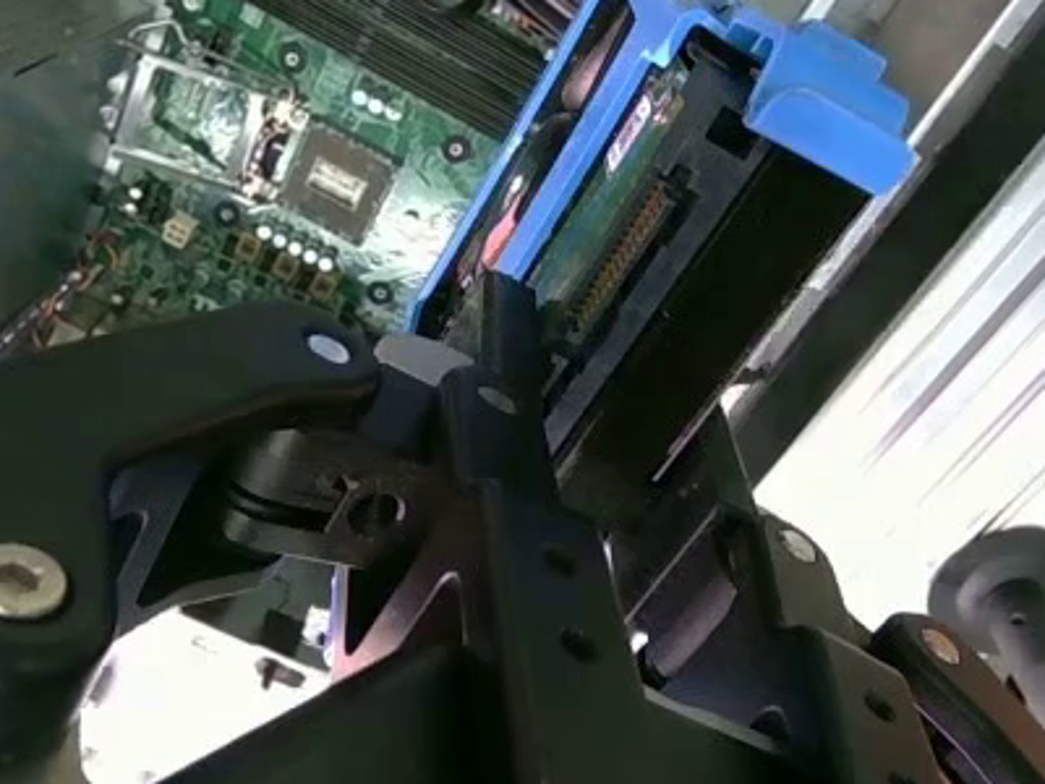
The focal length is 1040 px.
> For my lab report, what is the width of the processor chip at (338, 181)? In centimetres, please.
4.0
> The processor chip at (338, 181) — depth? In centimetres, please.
43.8
